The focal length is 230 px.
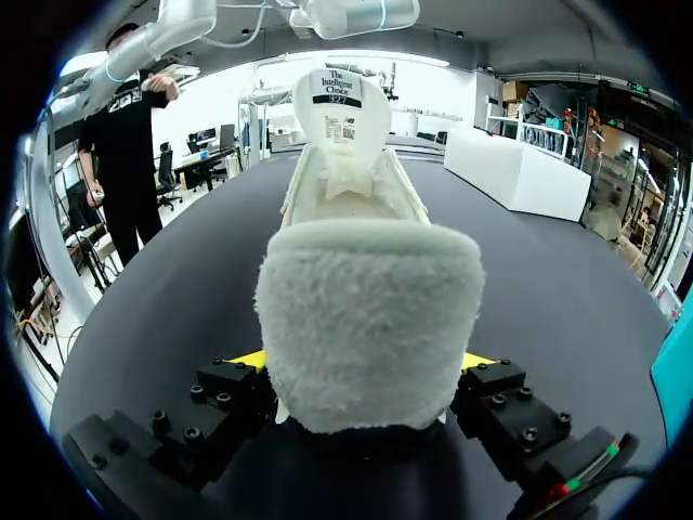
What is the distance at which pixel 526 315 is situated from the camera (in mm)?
167

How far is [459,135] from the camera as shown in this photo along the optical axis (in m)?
0.538

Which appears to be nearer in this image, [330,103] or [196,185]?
[330,103]

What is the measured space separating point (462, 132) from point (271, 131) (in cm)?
409.9

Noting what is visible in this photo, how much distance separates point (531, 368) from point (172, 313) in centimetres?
30.7

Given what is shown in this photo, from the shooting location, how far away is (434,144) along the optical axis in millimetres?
1636

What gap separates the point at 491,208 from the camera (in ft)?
1.277

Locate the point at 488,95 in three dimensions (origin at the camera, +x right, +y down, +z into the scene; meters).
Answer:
(2.662, -3.601, 3.219)

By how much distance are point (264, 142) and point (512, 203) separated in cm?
211.8

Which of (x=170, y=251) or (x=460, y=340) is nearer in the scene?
(x=460, y=340)

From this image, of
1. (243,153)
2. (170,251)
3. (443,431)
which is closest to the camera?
(443,431)

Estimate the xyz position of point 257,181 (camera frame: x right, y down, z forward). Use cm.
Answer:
(-26.7, -21.6, 50.4)

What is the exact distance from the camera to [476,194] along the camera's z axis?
0.460 metres

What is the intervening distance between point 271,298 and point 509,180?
487 millimetres

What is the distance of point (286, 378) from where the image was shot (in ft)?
0.200

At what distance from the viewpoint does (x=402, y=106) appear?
309.5 cm

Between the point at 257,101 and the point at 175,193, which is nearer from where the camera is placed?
the point at 257,101

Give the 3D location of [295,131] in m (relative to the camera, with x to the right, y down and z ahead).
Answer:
(-1.244, -2.487, 3.529)

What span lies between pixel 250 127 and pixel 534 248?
2123 mm

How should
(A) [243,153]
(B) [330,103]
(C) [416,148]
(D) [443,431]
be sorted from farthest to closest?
(A) [243,153]
(C) [416,148]
(B) [330,103]
(D) [443,431]

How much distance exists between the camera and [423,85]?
10.552 ft

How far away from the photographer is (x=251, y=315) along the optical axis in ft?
0.536

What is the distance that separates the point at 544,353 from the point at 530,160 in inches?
14.91
